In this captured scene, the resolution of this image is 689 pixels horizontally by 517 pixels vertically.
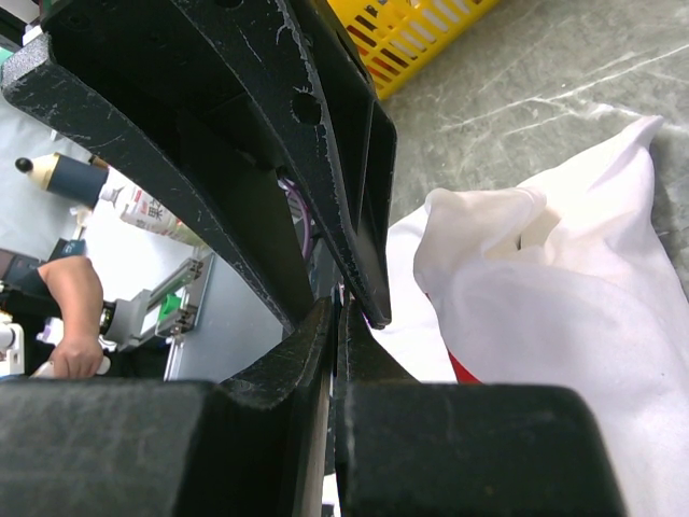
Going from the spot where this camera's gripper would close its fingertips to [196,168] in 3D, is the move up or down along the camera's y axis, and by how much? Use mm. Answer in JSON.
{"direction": "up", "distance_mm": 47}

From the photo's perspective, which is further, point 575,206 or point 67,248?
point 67,248

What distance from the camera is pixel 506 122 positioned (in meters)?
0.382

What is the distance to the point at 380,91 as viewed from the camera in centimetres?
54.5

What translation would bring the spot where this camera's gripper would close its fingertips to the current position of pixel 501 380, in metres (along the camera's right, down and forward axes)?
(0.065, 0.032, 0.021)

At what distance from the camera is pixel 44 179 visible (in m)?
2.281

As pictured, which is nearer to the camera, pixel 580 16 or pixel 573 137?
pixel 573 137

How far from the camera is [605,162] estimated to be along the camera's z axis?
25.7 cm

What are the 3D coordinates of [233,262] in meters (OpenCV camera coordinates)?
(-0.041, 0.002, 0.146)

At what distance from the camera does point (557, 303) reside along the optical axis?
17.5cm

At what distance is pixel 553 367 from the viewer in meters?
0.163

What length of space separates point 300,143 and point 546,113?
305 millimetres

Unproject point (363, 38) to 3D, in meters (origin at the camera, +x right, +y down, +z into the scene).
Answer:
(0.012, -0.244, 0.471)

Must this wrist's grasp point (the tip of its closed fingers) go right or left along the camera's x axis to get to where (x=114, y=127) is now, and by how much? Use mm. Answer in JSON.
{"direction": "left", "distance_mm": 61}

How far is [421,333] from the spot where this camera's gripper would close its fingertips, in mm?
238

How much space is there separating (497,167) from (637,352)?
24.1cm

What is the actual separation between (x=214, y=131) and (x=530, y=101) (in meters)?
0.312

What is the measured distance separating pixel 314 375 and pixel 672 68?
0.336 m

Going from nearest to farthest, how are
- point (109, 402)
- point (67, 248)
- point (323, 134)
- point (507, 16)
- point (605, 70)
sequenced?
point (109, 402), point (323, 134), point (605, 70), point (507, 16), point (67, 248)

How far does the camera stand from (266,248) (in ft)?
0.515

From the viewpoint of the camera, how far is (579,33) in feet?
1.158

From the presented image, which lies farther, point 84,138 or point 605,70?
point 605,70

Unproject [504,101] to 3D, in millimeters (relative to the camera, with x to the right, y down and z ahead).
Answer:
(142, -144, 393)

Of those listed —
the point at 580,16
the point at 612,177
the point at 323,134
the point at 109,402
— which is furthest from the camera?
the point at 580,16

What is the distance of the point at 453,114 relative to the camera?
0.443 m

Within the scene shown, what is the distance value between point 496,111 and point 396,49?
162 mm

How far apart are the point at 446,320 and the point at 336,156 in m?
0.085
